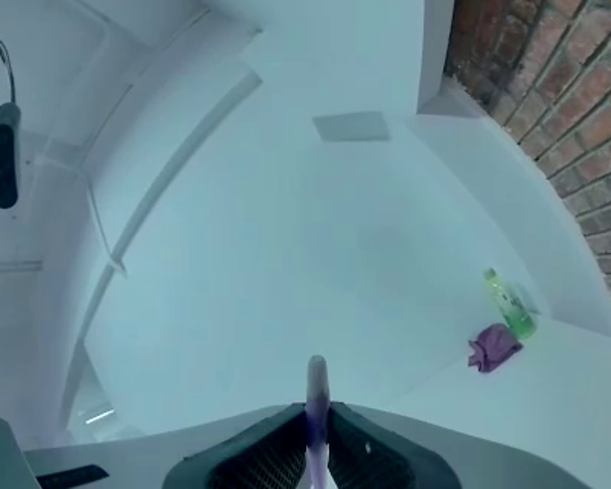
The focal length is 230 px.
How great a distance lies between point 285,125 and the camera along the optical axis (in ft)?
2.849

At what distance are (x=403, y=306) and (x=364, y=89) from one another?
65.1 centimetres

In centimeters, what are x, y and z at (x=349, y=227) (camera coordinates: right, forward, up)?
(14.0, 73.2, 5.5)

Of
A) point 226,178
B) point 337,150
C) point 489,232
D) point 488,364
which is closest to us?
point 488,364

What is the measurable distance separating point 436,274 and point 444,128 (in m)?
0.405

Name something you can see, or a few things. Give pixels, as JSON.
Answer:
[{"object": "toothbrush", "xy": [316, 396]}]

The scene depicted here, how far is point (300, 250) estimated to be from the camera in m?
0.777

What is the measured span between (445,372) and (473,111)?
0.732 metres

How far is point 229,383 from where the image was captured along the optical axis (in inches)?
31.55

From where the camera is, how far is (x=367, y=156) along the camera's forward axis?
2.436ft

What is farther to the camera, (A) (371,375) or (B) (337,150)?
(B) (337,150)

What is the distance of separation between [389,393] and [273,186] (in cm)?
82.0

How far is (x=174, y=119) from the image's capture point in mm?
1028

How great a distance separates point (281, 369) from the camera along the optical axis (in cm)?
73.6

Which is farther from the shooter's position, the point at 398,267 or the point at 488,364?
the point at 398,267

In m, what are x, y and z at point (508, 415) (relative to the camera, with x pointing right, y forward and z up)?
(0.371, 0.252, -0.288)

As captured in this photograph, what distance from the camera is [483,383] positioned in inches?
14.96

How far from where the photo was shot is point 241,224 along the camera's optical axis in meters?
0.872
